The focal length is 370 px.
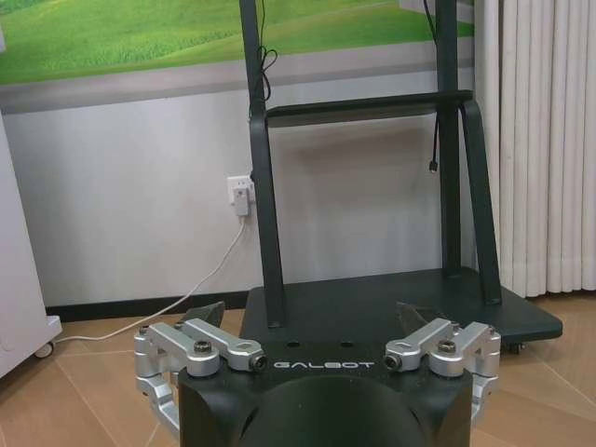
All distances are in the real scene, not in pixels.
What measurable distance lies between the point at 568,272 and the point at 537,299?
111 millimetres

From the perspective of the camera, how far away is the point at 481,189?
873 millimetres

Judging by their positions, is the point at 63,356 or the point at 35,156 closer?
the point at 63,356

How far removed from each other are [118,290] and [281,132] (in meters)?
0.751

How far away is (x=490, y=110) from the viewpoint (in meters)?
0.972

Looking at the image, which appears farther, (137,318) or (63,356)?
(137,318)

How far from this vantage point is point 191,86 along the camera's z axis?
1096 mm

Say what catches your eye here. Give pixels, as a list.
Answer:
- white cable [200,283]

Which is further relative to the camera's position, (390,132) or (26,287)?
(390,132)

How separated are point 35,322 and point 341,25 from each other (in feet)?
3.824

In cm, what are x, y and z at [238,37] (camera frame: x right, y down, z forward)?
(-15.9, -55.7, 106.8)

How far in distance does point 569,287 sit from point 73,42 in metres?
1.617

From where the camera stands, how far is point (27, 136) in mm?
1126

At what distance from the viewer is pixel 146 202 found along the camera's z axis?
1.163m

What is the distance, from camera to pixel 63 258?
1200 mm

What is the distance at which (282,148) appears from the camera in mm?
1129

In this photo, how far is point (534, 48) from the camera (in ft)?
3.053

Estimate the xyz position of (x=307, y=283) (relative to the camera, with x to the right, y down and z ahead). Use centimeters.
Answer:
(4.7, 17.8, 113.8)
